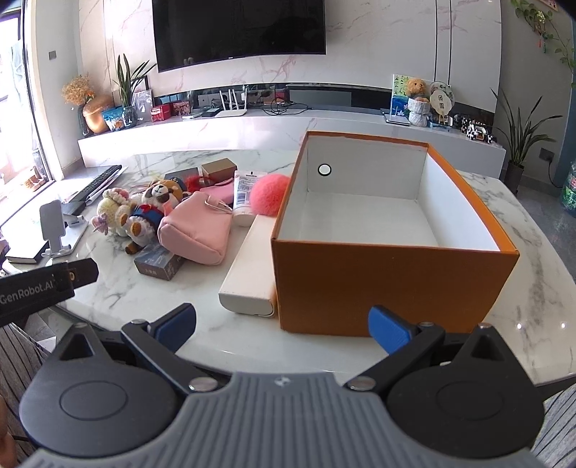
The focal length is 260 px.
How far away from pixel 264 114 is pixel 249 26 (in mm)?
579

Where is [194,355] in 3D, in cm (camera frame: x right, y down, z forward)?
(-8.4, 10.8, 23.8)

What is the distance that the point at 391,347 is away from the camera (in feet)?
0.33

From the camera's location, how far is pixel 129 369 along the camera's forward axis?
0.06 metres

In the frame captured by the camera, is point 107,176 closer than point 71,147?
Yes

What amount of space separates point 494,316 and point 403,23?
162.3 cm

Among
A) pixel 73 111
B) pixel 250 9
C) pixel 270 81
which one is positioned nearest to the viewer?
pixel 250 9

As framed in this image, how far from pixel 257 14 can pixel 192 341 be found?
167.8 centimetres

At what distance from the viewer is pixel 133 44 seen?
1441mm

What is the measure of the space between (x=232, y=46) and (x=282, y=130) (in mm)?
644

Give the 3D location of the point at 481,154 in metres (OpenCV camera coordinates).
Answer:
(1.139, -0.506, 1.190)

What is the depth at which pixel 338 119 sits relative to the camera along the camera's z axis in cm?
134.2

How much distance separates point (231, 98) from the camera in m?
1.55

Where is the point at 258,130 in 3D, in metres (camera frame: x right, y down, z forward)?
(-0.139, -0.660, 1.495)

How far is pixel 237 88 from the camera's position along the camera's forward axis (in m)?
1.55

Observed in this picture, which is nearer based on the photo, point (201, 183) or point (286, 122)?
point (201, 183)

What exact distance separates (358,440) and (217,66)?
1.93 metres

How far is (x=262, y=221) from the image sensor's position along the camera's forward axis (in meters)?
0.37

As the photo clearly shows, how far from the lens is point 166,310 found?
28.0 cm

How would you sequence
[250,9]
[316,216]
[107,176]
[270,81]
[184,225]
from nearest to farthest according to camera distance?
[184,225] → [316,216] → [107,176] → [250,9] → [270,81]

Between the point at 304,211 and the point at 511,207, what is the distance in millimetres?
472

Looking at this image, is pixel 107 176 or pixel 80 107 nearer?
pixel 107 176

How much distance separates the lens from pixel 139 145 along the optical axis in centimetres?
177.2
